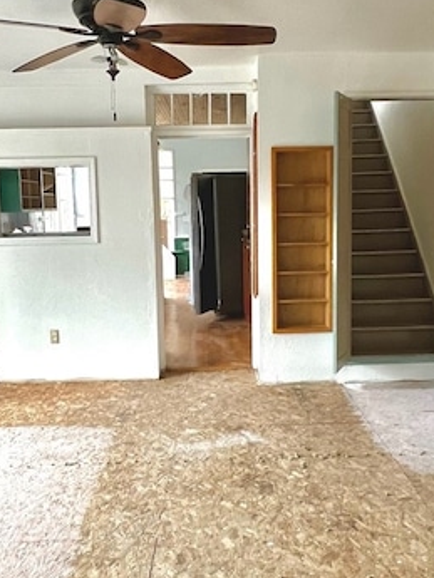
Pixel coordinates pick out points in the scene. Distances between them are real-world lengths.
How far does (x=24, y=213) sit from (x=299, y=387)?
8.68 ft

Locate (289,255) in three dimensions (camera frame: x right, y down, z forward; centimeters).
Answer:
(58, -27, 439)

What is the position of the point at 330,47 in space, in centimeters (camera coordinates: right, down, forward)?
(82, -172, 391)

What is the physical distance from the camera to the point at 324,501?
2684 millimetres

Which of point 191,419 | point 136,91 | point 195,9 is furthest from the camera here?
point 136,91

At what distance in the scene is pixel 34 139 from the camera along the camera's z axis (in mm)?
4449

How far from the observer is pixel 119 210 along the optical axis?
4.54 meters

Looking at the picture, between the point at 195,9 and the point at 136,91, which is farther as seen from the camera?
the point at 136,91

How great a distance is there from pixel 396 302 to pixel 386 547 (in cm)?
297

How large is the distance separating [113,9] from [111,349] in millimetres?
2905

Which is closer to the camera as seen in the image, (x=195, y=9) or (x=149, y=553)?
(x=149, y=553)

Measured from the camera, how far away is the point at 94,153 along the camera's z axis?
4454 millimetres

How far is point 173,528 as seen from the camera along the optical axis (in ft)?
8.22

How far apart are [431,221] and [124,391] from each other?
10.6ft

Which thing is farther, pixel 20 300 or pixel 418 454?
pixel 20 300

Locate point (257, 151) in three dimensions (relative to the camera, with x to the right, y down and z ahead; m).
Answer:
(0.32, -1.08, 4.33)

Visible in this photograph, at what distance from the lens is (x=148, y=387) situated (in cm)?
446

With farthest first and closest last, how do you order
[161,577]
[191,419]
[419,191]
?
1. [419,191]
2. [191,419]
3. [161,577]

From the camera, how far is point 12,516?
8.74 ft

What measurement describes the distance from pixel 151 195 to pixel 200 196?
2.54 m

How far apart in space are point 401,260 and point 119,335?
2735 mm

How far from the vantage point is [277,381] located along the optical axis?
4404 mm

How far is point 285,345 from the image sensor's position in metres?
4.38
